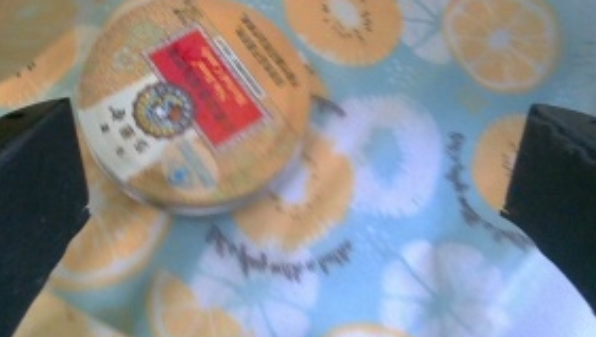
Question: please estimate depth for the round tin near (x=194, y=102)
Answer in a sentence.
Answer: That's 0.136 m.

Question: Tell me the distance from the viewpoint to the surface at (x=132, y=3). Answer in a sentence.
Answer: It's about 0.143 m away.

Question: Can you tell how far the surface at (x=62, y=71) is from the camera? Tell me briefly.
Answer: Depth: 0.154 m.

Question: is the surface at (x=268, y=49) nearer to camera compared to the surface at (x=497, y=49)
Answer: yep

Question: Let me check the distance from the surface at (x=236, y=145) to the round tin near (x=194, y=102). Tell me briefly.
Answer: Best guess: 0.018 m.

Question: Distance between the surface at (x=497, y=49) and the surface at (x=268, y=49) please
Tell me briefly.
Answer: Estimated: 0.101 m.

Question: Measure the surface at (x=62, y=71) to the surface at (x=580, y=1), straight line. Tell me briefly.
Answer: Approximately 0.202 m.

